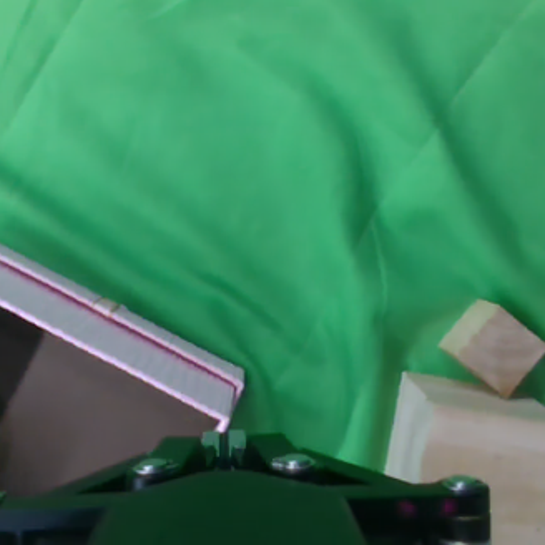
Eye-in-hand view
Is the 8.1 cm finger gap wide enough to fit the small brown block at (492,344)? yep
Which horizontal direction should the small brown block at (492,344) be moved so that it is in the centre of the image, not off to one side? left
